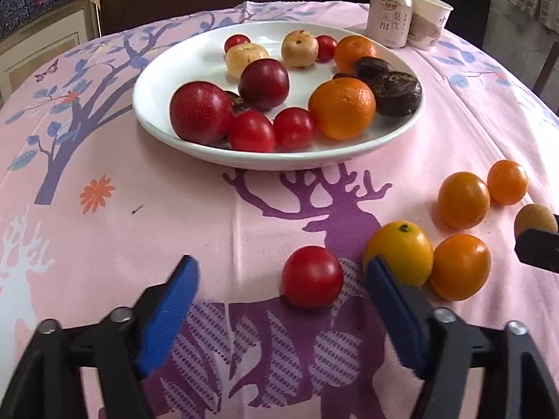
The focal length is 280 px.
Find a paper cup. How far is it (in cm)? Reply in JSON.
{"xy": [432, 13], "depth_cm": 30.0}
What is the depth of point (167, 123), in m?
0.195
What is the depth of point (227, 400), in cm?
10.0
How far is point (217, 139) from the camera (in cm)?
16.1
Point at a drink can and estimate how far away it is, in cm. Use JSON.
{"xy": [392, 5], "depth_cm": 29.7}
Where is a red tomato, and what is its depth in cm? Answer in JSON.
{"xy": [312, 277], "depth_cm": 11.7}
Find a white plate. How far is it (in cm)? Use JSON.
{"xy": [196, 58], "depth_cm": 27.2}
